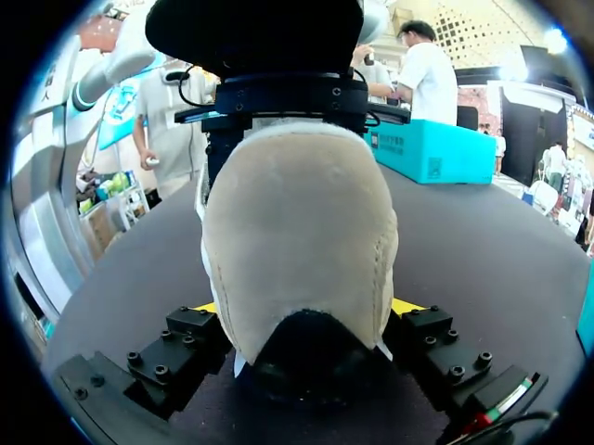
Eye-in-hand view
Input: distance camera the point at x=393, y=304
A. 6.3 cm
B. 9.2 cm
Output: B
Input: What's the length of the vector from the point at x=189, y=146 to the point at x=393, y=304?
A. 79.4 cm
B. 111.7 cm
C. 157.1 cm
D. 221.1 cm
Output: B
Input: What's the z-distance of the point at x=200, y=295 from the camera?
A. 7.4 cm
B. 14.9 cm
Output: B
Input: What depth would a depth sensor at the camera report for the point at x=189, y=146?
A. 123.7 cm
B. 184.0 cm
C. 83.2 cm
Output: C
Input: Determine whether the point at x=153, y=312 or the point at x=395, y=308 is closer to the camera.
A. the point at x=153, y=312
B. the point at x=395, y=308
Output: B
